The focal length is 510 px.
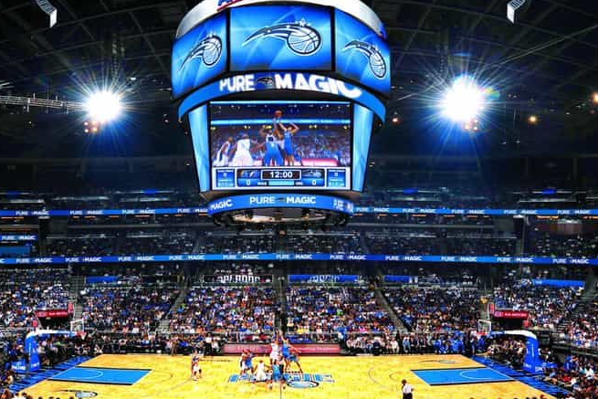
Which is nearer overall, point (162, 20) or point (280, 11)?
point (280, 11)

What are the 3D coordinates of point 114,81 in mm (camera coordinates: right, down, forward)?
(-9777, -6238, 27058)

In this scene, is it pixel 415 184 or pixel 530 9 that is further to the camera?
pixel 415 184

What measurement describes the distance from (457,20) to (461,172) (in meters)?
32.8

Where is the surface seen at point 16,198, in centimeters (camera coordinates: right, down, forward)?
(-2876, -9, 5153)

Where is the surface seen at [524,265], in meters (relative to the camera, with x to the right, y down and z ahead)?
(21.93, 6.41, 50.33)

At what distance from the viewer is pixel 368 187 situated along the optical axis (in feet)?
182

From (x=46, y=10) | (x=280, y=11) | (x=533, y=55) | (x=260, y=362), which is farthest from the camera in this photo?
(x=533, y=55)

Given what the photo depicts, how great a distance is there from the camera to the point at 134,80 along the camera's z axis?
31.6 metres

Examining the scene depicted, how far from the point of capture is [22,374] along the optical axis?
26.6m

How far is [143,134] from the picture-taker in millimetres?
54102

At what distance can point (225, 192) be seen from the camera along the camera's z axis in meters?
15.1

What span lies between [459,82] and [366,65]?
15.6 metres

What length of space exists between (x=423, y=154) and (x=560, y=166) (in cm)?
1429

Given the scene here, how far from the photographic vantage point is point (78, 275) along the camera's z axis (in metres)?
49.9

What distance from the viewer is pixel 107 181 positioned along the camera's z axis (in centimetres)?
5628

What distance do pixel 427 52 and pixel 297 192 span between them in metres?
18.6

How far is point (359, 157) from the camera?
15.8 metres

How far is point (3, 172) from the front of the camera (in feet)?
180

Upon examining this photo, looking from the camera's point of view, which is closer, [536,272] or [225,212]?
[225,212]

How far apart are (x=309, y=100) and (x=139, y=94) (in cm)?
2646

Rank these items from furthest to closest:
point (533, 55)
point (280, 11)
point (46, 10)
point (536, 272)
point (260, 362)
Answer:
point (536, 272) → point (533, 55) → point (260, 362) → point (46, 10) → point (280, 11)

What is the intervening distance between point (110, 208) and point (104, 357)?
880 inches
